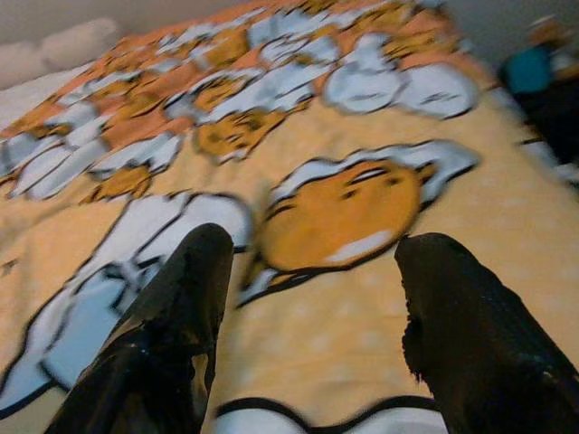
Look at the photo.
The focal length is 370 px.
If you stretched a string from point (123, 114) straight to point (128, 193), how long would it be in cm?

approx 27.8 centimetres

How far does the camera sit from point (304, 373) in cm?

21.4 centimetres.

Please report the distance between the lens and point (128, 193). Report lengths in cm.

I'd say 42.8 centimetres.

